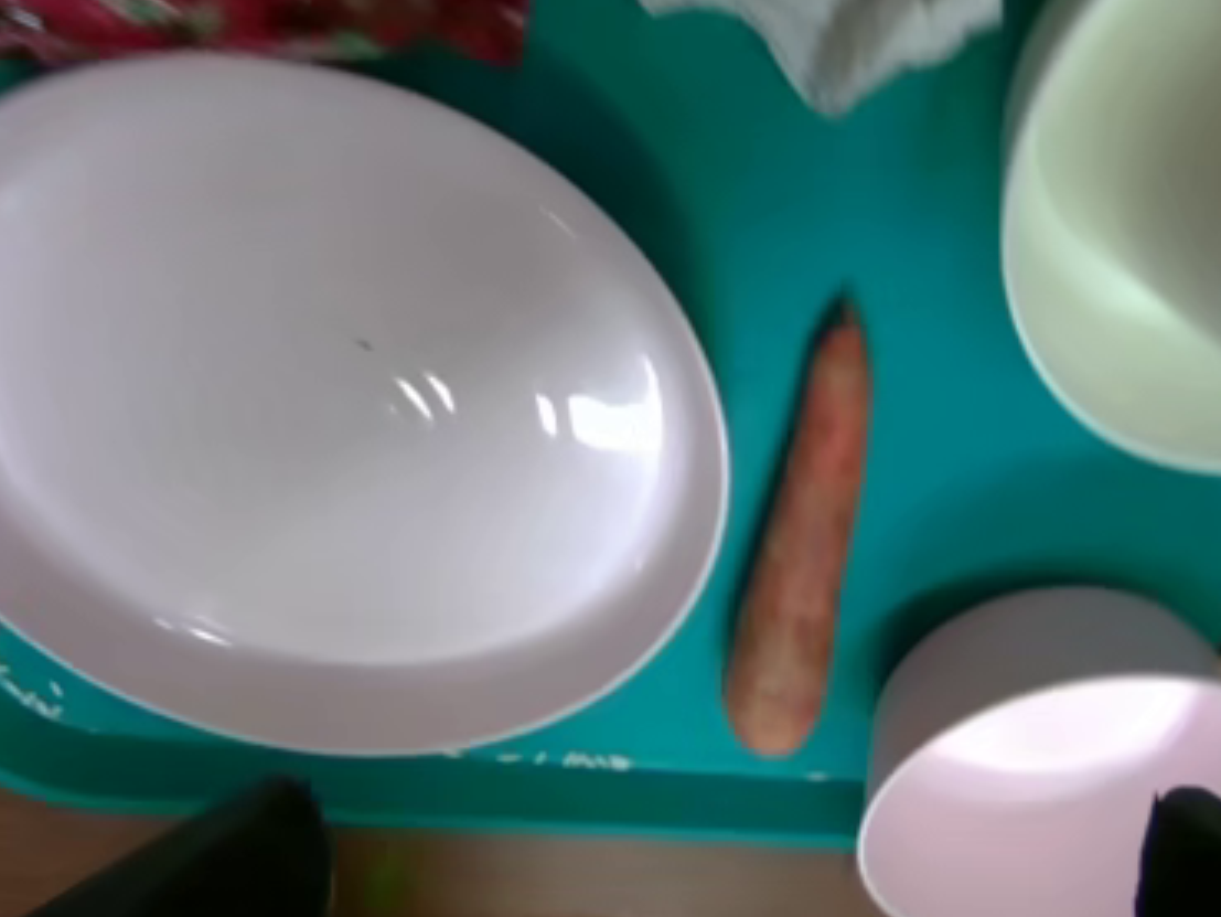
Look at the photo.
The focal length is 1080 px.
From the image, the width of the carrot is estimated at 1.9 cm.
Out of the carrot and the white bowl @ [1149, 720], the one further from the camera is the white bowl.
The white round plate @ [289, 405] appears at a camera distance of 24.8 cm.
